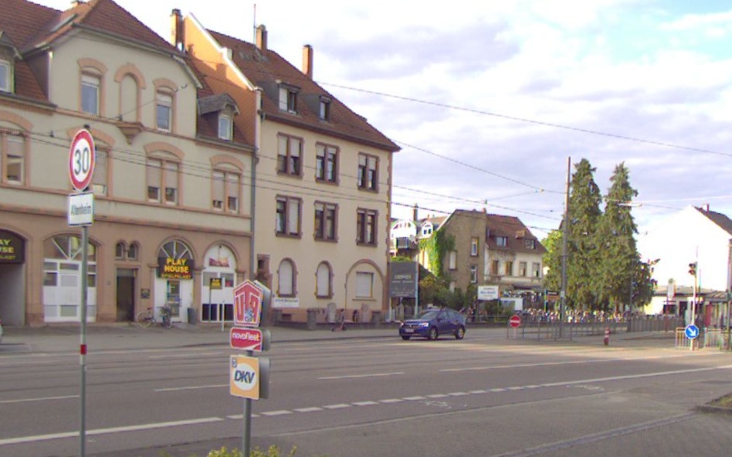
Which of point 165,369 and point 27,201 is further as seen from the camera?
point 27,201

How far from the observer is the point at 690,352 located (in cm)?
2955

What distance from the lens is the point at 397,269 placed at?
173 ft

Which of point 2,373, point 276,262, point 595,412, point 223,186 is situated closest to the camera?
point 595,412

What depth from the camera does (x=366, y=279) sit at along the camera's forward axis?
174 ft

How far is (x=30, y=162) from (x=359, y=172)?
878 inches

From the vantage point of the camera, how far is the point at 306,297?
48.2 metres

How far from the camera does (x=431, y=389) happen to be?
53.2ft

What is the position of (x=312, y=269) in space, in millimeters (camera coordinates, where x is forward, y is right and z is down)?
(48796, -3198, 2360)

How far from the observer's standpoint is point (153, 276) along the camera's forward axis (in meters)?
40.2

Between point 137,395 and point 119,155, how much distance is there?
27022 mm

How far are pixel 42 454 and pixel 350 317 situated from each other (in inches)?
1516

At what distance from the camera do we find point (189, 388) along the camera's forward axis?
14.9 metres

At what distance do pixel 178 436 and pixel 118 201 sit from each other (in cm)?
3063

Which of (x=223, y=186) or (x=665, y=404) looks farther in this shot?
(x=223, y=186)

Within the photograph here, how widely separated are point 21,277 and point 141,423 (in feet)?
87.6

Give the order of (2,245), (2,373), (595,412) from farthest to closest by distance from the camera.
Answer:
(2,245)
(2,373)
(595,412)

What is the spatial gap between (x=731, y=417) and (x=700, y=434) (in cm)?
205

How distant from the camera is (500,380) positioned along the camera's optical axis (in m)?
18.2

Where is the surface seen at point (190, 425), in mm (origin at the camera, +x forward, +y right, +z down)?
(11006, -2428, 2613)

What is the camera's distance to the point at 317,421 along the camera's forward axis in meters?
11.9

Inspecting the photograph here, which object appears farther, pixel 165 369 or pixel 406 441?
pixel 165 369

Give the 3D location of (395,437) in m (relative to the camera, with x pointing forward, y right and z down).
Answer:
(10.43, 0.38, 2.61)
